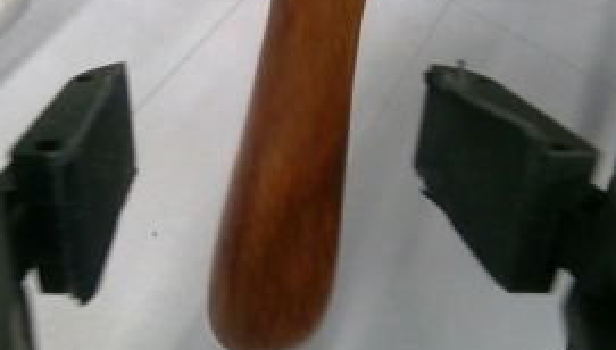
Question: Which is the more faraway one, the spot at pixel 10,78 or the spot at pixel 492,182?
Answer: the spot at pixel 10,78

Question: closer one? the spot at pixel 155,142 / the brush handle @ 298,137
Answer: the brush handle @ 298,137

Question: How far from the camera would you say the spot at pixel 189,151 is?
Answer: 20.9 centimetres

